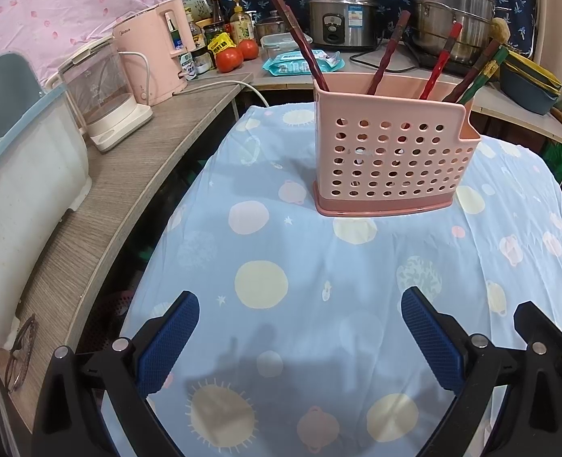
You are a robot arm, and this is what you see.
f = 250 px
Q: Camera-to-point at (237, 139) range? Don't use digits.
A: Thirty-nine centimetres
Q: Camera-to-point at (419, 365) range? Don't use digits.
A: Seventeen centimetres
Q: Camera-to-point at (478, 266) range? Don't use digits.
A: Twenty-one centimetres
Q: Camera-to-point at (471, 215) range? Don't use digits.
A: Twenty-five centimetres
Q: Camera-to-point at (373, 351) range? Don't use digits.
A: Nineteen centimetres
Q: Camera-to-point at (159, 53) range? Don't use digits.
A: Forty-one centimetres
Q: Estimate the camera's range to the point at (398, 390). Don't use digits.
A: Sixteen centimetres
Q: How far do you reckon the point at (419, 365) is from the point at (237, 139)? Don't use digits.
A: Forty centimetres
